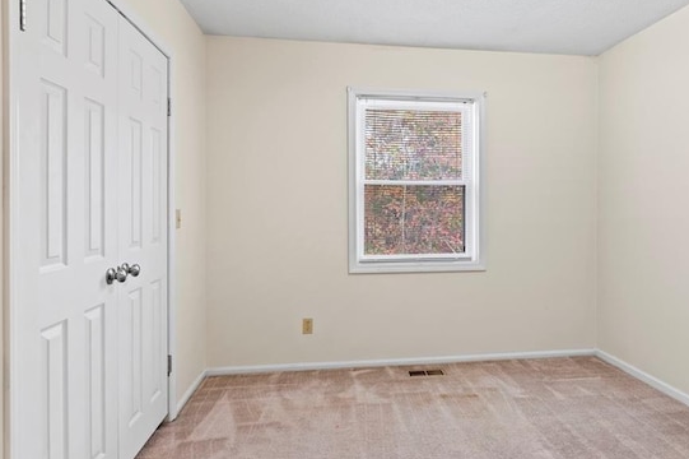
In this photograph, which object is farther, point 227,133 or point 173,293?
point 227,133

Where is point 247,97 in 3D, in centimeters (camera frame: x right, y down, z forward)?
(-69, -96, 315)

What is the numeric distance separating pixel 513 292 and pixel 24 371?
3069mm

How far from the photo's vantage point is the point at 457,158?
3.37 metres

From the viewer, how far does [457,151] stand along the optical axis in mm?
3366

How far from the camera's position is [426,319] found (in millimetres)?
3324

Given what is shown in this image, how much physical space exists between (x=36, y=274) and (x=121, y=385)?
2.59 feet

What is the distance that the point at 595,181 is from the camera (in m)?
3.36

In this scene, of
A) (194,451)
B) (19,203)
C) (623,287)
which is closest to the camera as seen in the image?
(19,203)

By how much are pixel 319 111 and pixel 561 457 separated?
2598mm

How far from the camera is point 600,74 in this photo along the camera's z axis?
10.9 ft

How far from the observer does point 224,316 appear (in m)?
3.20

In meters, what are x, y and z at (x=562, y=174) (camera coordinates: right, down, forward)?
(1.75, -0.44, 3.34)

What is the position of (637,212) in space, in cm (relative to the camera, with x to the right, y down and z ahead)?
(208, -12, 293)

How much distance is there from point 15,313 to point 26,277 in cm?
10

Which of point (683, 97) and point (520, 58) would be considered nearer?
point (683, 97)

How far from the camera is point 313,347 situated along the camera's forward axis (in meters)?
3.25

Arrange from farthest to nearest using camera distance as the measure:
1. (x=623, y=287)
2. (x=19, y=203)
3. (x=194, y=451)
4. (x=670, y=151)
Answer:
(x=623, y=287) > (x=670, y=151) > (x=194, y=451) > (x=19, y=203)

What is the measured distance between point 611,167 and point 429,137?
1419mm

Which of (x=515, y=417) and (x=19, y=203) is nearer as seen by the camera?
(x=19, y=203)

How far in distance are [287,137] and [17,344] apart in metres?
2.20

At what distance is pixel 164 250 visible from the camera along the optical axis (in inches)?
94.9

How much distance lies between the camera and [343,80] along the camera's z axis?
319 cm
